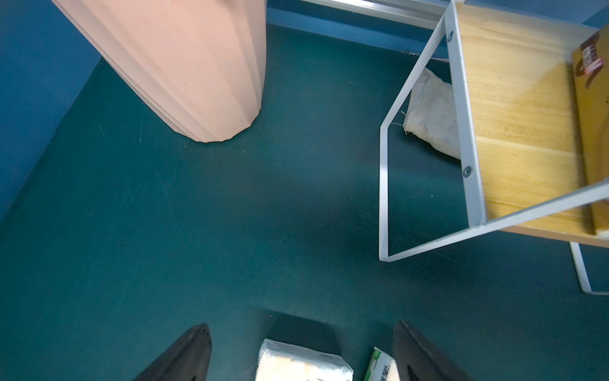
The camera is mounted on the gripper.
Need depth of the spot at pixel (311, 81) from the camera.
35.0cm
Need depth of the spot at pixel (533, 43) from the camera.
17.4cm
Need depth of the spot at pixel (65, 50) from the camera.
28.9cm
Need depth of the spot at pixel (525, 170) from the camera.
13.9cm
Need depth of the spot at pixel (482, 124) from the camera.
14.8cm
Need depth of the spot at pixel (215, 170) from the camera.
29.1cm
